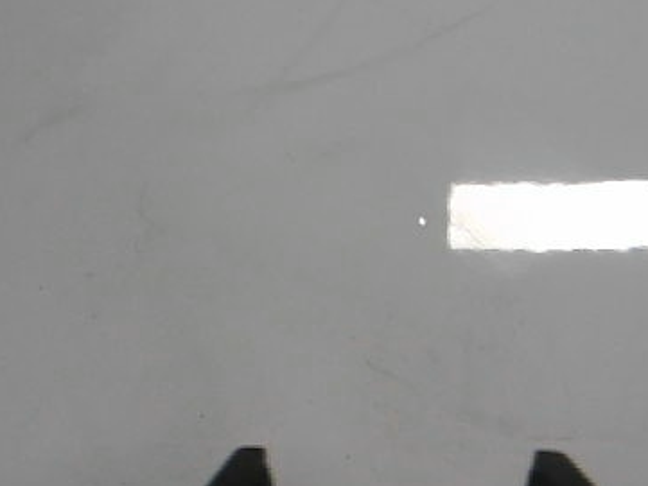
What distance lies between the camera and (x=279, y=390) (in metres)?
0.263

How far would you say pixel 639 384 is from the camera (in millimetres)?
253

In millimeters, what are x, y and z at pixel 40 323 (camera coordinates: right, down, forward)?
(-85, 24, 276)

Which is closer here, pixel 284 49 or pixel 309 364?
pixel 309 364

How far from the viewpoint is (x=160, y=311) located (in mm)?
275

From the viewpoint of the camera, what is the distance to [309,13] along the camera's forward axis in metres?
0.307

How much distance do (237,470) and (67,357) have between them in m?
0.180

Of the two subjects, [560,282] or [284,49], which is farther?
[284,49]

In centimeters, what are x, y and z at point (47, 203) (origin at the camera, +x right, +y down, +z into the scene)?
(-8.7, -1.2, 29.0)

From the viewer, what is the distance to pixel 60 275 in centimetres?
28.1

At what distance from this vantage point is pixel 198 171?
289mm

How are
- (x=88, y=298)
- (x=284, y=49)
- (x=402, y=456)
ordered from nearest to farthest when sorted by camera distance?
(x=402, y=456) → (x=88, y=298) → (x=284, y=49)

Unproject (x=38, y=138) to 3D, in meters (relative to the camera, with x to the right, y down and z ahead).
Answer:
(-0.092, -0.034, 0.298)

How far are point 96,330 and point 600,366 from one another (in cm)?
15.2

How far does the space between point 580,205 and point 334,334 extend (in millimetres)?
88

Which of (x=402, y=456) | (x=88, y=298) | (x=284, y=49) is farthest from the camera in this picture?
(x=284, y=49)

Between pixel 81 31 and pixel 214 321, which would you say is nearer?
pixel 214 321

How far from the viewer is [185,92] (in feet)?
0.983

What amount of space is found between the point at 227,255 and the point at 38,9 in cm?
11.3

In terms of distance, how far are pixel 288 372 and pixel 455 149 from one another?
89 mm

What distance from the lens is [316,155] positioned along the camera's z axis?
28.8 cm

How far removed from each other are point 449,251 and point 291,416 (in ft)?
0.229

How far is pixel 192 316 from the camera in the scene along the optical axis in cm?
27.3
